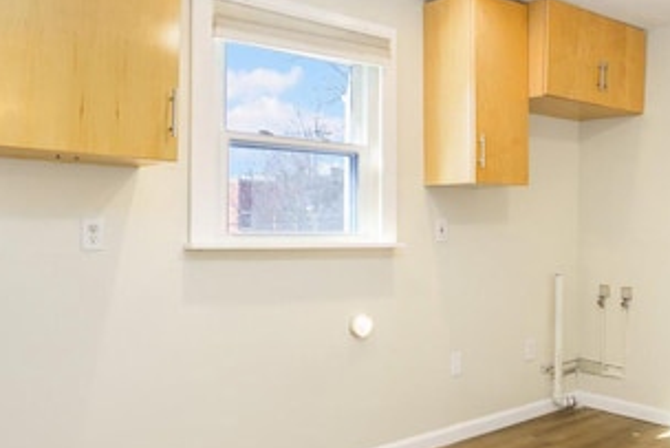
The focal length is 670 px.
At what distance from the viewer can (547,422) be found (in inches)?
154

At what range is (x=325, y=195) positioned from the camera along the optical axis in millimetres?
3324

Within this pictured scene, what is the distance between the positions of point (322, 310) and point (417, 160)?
3.15 feet

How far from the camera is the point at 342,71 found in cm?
339

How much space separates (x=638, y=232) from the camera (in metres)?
3.97

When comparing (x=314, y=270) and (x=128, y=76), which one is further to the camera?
(x=314, y=270)

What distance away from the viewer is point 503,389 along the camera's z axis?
391 cm

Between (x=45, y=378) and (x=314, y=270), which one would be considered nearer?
(x=45, y=378)

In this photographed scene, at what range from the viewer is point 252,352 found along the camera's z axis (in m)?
3.01

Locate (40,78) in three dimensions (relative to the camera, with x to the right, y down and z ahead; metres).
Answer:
(-0.88, -0.44, 2.28)

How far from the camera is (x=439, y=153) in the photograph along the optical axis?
3481 mm

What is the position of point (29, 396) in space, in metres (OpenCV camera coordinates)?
(-1.04, 0.61, 2.53)

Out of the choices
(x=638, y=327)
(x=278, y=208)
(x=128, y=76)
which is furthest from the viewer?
(x=638, y=327)

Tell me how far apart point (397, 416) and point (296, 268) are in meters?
0.99

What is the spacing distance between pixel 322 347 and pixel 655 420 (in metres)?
2.20

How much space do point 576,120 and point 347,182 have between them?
1.83 meters

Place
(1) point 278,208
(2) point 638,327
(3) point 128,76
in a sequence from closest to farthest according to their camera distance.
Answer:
(3) point 128,76
(1) point 278,208
(2) point 638,327

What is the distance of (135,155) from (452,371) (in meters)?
2.10

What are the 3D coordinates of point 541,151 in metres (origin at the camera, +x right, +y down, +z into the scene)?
(1.32, -0.46, 4.13)

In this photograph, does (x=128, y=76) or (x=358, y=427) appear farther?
(x=358, y=427)

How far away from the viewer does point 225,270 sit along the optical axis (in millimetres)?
2953

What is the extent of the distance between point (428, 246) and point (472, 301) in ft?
1.52

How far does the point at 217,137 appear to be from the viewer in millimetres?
2952
